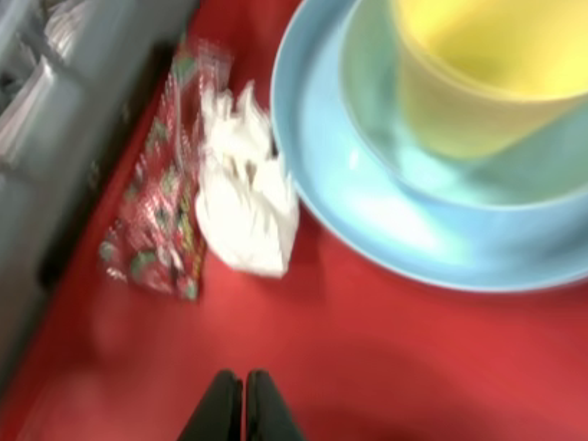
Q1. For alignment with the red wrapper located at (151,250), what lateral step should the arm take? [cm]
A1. 4.6 to the left

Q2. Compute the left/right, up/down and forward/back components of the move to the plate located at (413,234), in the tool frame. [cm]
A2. 7.8 to the right, 2.4 down, 12.0 forward

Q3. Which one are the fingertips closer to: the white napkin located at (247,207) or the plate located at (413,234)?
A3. white napkin

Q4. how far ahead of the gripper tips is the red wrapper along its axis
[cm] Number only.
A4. 13.6

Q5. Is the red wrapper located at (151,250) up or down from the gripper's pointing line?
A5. down

